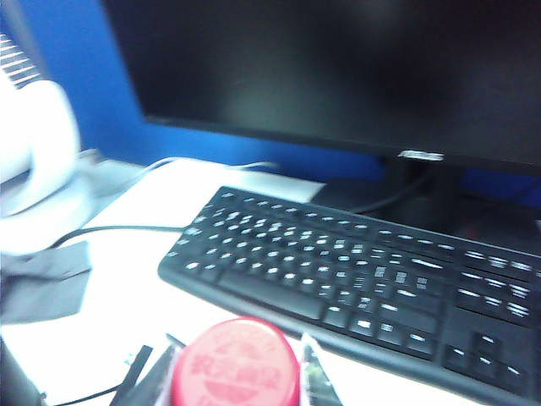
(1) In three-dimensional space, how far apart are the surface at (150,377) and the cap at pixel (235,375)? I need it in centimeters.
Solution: 1.8 cm.
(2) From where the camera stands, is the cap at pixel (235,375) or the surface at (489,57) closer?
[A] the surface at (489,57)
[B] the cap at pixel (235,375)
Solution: B
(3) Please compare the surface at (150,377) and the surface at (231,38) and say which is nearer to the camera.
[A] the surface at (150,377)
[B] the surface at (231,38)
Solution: A
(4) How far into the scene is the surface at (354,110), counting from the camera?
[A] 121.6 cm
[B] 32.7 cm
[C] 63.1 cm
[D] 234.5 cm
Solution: B
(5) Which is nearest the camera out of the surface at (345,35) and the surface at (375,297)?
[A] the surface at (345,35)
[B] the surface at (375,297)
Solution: A
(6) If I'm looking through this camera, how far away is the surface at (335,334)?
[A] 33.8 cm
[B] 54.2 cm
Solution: A
